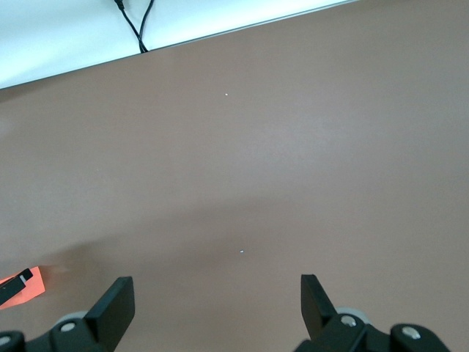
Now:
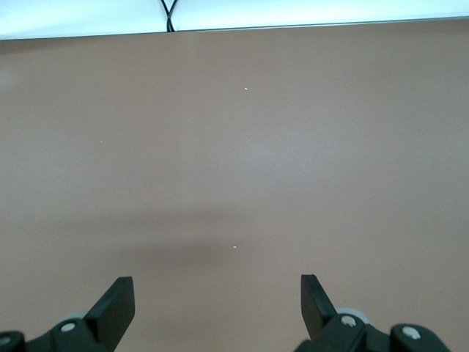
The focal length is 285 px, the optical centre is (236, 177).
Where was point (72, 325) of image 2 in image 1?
on the gripper
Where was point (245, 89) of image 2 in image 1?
[226, 94]
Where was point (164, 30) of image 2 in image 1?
[138, 52]
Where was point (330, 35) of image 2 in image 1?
[302, 24]
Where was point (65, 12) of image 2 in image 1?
[42, 54]
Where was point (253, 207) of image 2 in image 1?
[253, 209]
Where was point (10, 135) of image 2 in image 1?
[15, 178]
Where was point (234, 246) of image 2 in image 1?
[240, 247]
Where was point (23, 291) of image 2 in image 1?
[52, 322]
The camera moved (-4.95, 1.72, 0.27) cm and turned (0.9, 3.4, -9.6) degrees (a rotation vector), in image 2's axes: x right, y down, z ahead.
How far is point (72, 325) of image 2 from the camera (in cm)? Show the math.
Match in image 1: it moves with the camera, so can't triangulate
Estimated depth ~ 10.3 cm
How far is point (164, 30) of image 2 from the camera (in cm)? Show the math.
Match in image 1: (138, 52)
Lens distortion: small
Without the rotation = (138, 52) rotated by (-0.9, -3.4, 9.6) degrees = (142, 39)
Parallax in x = 142 - 164 = -22 px
Pixels from centre = 142 - 236 = -94 px
Depth = (focal length * move right - pixels from centre * move ahead) / parallax = (285 * (-4.95) - (-94) * 0.27) / (-22) = (-1410.75 - (-25.38)) / (-22) = -1385.37 / (-22) = 63.0 cm
